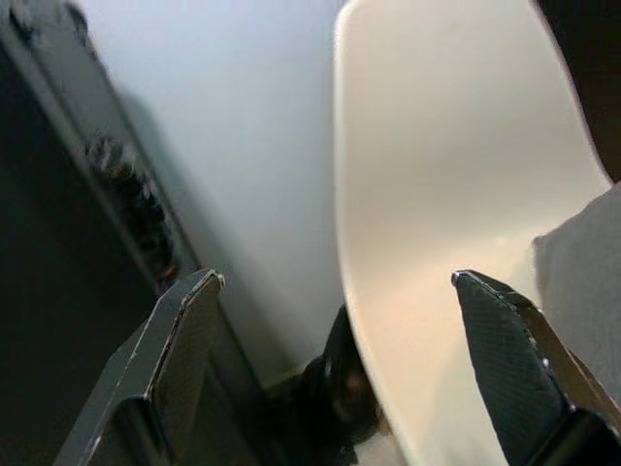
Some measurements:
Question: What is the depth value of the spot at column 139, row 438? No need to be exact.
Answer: Roughly 3 inches from the viewpoint.

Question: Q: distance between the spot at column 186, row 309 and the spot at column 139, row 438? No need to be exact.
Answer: I'd say 1 inch.

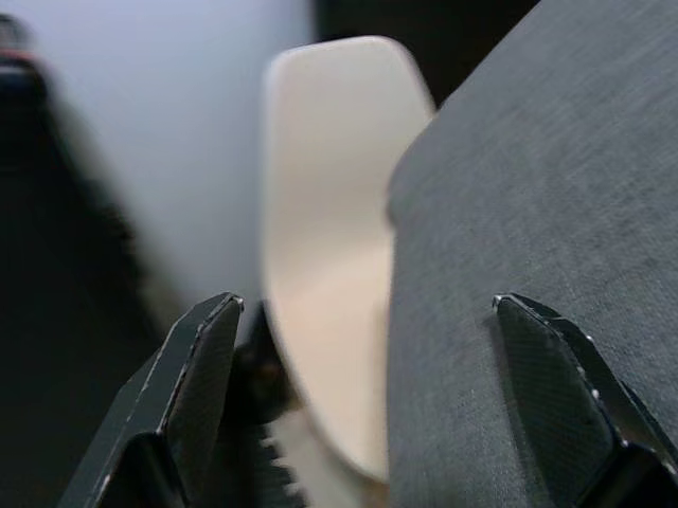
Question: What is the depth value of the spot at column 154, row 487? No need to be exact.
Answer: Roughly 3 inches from the viewpoint.

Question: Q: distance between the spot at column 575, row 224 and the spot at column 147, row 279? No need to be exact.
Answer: I'd say 33 inches.

